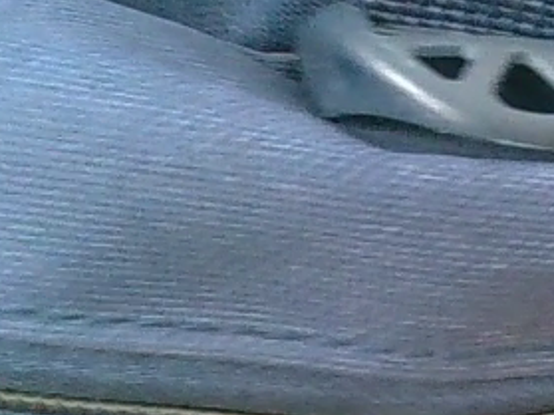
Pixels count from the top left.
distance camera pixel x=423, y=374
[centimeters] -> 8.0
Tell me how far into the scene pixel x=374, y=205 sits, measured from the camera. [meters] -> 0.079
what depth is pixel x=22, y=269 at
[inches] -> 3.0
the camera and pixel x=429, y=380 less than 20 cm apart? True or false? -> True
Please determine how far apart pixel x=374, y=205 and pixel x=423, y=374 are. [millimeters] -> 19
